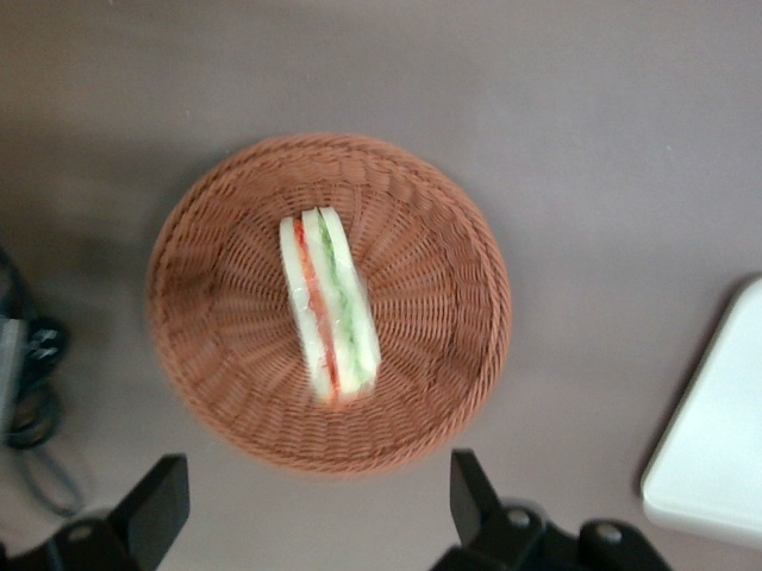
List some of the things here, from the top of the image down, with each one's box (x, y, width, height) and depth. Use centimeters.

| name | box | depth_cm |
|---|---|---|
| brown wicker basket | [148, 134, 363, 341] | 41.9 |
| wrapped sandwich | [280, 208, 101, 196] | 32.0 |
| white plastic tray | [642, 280, 120, 268] | 47.6 |

